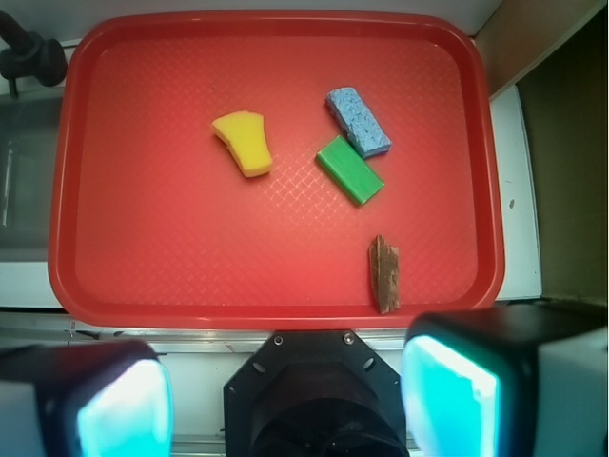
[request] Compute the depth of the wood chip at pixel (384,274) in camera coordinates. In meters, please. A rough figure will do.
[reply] The wood chip at pixel (384,274) sits about 0.27 m away.
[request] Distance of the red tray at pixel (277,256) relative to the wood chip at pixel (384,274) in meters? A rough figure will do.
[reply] About 0.10 m apart.
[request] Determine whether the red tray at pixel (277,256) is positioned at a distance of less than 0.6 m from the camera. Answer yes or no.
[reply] yes
